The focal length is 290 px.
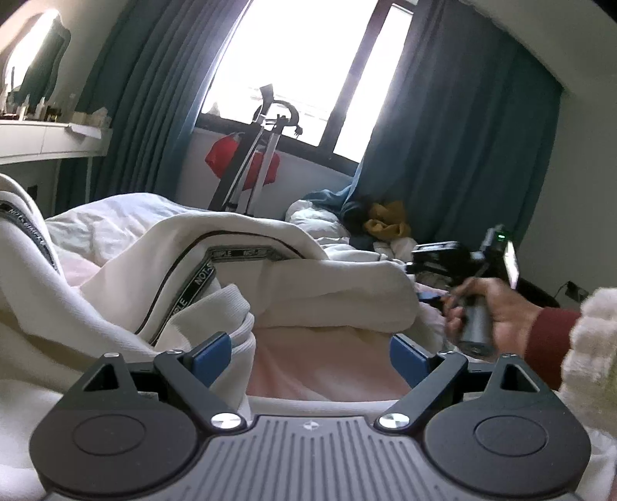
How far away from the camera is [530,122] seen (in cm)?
150.4

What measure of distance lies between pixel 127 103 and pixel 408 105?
1668 millimetres

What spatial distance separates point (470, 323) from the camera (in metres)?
0.329

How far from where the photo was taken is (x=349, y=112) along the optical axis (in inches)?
64.23

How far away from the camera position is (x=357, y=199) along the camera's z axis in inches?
56.04

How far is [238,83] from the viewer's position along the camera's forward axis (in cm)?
148.5

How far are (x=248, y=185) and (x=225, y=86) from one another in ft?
2.573

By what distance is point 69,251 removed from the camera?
243 mm

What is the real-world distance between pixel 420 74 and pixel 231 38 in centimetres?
117.9

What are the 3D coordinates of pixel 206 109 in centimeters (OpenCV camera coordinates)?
(-66.4, -97.9, 148.9)

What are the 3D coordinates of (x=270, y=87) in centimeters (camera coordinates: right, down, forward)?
(-19.8, -82.7, 111.8)

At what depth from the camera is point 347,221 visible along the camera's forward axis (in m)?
1.306

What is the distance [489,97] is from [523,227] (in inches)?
40.16

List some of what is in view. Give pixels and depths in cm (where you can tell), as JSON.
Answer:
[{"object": "cream garment", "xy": [185, 278]}, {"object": "white dresser", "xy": [50, 139]}, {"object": "pink sheet", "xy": [328, 370]}, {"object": "red bag", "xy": [265, 168], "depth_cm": 125.9}]

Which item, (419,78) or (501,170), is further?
(501,170)

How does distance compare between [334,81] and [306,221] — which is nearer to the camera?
[306,221]

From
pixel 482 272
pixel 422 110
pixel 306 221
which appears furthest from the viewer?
pixel 422 110

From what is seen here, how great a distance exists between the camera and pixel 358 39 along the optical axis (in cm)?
146.3
